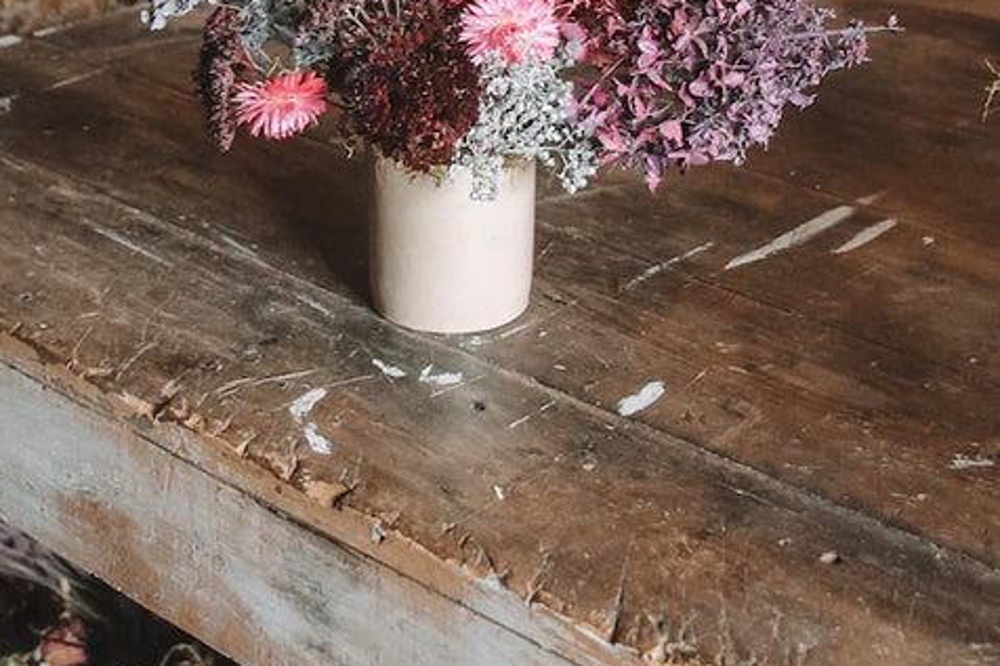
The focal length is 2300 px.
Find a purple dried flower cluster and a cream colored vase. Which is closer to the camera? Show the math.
Purple dried flower cluster: at (713, 68), depth ≈ 103.3 cm
Cream colored vase: at (450, 248), depth ≈ 115.3 cm
Compare the depths: 103.3 < 115.3
Closer: purple dried flower cluster
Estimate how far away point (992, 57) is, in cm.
163.9
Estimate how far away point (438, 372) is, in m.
1.151
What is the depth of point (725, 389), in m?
1.144
